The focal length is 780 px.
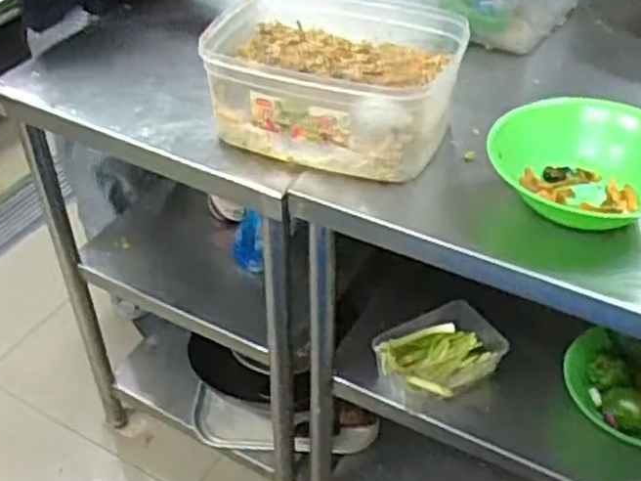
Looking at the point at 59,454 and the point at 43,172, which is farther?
the point at 59,454

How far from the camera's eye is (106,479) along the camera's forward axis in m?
1.511

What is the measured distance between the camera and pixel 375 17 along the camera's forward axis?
999 mm

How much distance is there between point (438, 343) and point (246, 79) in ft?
1.599

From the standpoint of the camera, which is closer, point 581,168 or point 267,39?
point 581,168

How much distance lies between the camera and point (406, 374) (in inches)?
41.86

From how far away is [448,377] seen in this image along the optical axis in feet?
3.600

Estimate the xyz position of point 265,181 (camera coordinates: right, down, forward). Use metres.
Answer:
(-0.068, -0.073, 0.957)

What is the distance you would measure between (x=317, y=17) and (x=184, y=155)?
10.12 inches

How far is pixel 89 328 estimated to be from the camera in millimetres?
1421

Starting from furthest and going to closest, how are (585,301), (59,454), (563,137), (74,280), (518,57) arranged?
(59,454)
(74,280)
(518,57)
(563,137)
(585,301)

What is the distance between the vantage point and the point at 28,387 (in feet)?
5.414

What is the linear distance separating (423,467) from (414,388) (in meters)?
0.401

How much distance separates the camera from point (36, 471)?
1.462 m

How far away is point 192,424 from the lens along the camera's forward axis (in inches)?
57.48

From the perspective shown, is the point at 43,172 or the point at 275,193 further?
the point at 43,172

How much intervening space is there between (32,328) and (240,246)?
642 mm

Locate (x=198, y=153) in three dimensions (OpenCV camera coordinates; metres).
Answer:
(-0.153, -0.108, 0.971)

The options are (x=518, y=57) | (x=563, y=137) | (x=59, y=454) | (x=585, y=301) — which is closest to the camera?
(x=585, y=301)

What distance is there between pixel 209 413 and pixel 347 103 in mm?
818

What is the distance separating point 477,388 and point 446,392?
10.7 cm

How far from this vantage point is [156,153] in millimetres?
972

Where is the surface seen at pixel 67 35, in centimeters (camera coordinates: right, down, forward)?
(-39.8, -32.2, 121.9)
